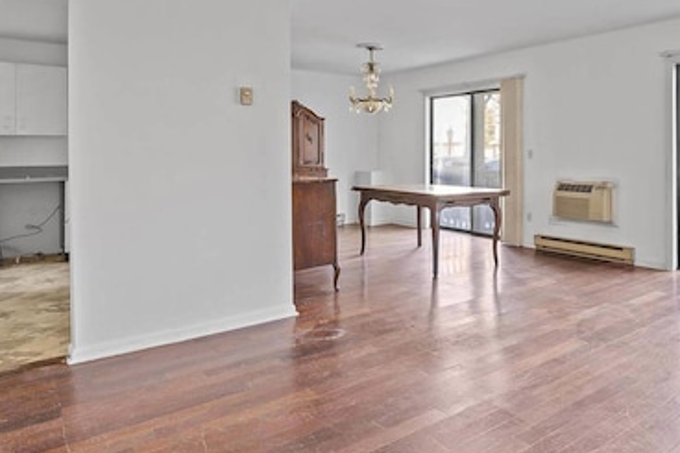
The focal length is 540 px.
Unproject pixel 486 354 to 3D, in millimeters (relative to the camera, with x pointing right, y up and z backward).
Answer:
(877, -741, -3158)

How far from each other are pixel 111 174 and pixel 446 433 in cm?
237

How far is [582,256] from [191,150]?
4.42 meters

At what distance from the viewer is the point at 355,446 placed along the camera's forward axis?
7.46ft

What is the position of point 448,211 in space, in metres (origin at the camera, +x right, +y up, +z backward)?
(1.68, 0.24, -8.10)

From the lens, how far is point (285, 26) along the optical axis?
382 centimetres

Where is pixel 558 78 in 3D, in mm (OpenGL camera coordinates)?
(2586, 1743, -5922)

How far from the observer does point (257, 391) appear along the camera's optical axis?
9.39ft

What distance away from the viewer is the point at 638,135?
16.9ft

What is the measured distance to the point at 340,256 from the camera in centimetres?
636

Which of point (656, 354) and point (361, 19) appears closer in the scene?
point (656, 354)

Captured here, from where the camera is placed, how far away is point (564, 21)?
4983mm

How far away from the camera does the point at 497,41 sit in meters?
5.99

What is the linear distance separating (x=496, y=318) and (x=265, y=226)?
176 centimetres

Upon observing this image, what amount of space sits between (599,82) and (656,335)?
3.26 metres

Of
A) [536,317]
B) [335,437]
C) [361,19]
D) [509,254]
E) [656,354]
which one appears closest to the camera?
[335,437]

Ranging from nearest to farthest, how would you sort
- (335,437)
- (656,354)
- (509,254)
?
(335,437) → (656,354) → (509,254)

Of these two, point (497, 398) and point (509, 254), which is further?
point (509, 254)

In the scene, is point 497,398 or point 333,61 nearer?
point 497,398

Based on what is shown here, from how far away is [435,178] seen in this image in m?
8.29

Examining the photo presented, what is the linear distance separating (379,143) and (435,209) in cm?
422

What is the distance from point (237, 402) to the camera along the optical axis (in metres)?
2.76

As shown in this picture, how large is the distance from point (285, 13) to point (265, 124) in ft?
2.68
